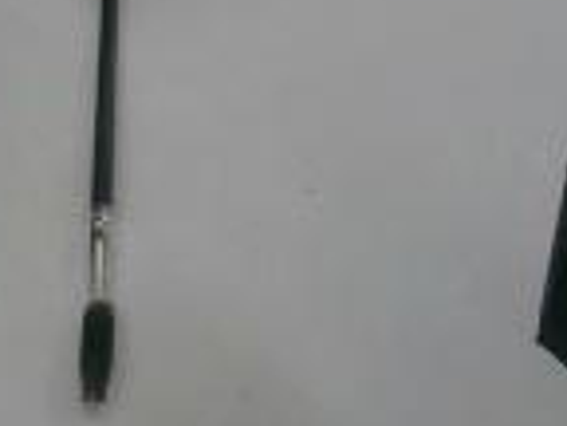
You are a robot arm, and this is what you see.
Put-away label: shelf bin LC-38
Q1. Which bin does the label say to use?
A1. LC-38

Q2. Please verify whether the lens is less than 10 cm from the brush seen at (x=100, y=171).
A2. No

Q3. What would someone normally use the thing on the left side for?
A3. Probably grooming brows or lashes.

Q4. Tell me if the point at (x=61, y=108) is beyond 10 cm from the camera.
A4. Yes

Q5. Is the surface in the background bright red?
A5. No, it's plain grey.

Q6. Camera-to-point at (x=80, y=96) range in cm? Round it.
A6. 26

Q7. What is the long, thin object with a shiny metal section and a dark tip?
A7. It looks like a small makeup brush with a bristled end.

